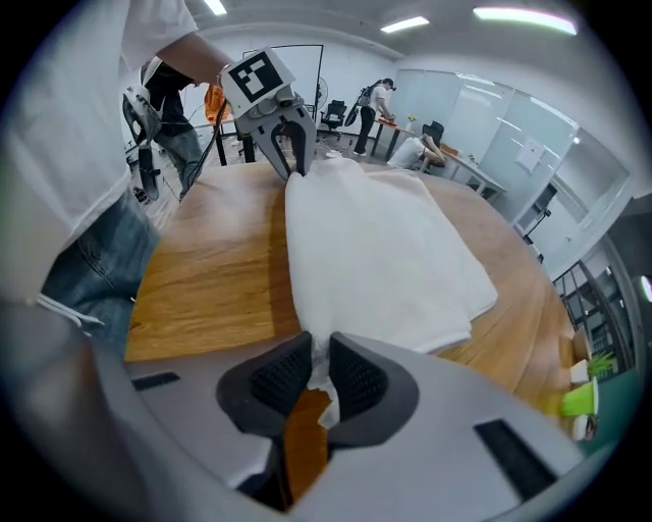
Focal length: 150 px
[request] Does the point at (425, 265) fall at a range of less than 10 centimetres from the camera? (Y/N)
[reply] N
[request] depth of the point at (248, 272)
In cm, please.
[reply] about 14.2 centimetres
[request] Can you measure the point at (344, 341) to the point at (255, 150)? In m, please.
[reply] about 3.418 metres
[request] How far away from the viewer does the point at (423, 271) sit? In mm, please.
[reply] about 155 millimetres
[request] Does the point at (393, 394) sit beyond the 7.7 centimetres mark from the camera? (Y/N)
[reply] N
